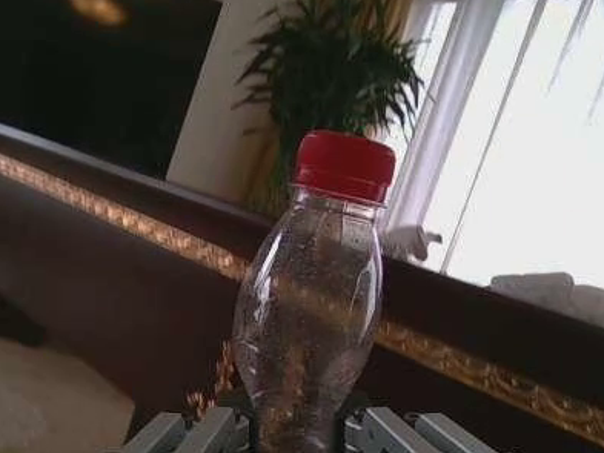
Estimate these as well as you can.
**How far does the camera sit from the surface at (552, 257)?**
approx. 95.1 in

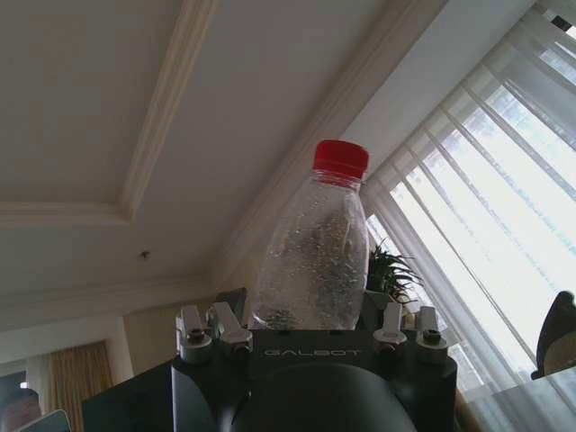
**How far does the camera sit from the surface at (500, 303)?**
approx. 90.3 in

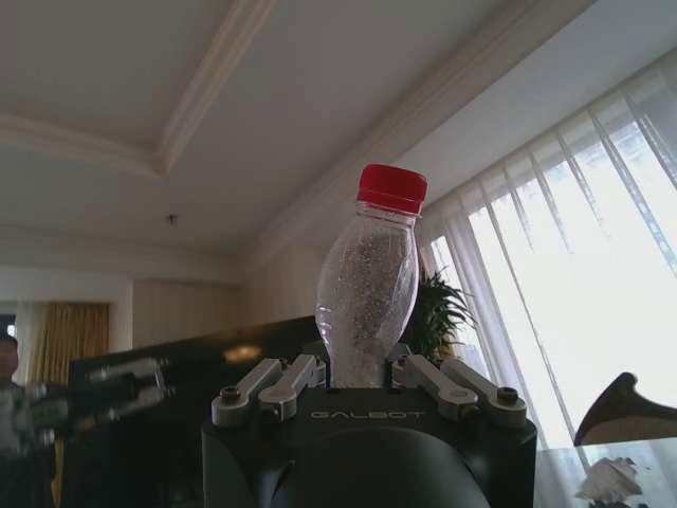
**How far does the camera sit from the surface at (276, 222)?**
approx. 125.8 in

